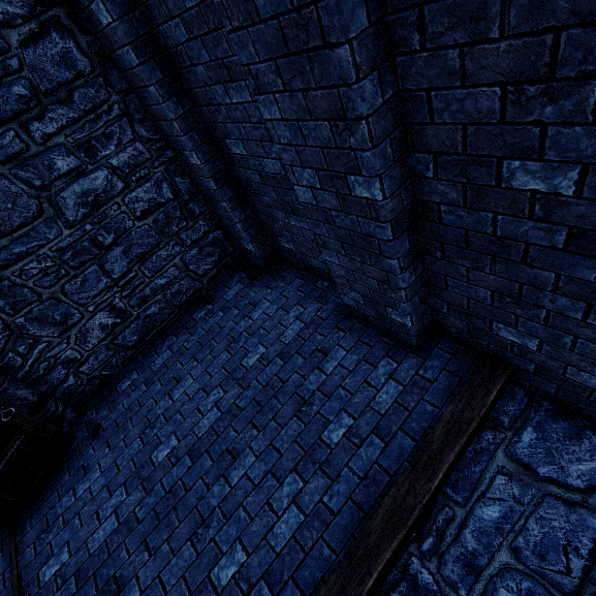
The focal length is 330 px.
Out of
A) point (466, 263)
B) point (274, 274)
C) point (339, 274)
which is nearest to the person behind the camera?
point (466, 263)

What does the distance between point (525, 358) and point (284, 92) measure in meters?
2.86

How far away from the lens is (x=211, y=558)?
3.03 m

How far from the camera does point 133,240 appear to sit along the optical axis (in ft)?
14.7

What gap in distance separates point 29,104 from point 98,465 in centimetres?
419

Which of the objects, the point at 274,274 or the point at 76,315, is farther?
the point at 274,274

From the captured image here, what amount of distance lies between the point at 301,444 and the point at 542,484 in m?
2.06

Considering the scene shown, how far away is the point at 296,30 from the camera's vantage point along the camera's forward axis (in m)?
1.71

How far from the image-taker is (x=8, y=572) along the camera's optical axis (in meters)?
3.66

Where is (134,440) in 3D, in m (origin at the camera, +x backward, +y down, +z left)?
(-4.19, 1.80, 2.07)

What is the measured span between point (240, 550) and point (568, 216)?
3.53m

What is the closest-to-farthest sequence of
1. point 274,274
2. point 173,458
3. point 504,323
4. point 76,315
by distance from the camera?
point 504,323 < point 173,458 < point 76,315 < point 274,274

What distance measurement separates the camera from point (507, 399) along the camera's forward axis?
128 inches

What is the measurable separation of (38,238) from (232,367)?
9.09ft

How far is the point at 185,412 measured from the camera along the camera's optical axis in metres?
4.17

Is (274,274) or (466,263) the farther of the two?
(274,274)

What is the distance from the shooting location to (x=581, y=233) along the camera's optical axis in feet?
5.88

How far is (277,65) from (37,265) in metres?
3.70

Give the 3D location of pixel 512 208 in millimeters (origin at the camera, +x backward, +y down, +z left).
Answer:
(-1950, -529, -1256)

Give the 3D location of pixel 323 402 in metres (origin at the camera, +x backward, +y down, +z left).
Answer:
(-3.59, 1.12, -0.27)

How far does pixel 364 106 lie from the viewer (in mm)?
1809

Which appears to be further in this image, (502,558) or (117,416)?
(117,416)

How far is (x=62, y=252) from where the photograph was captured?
4000 mm
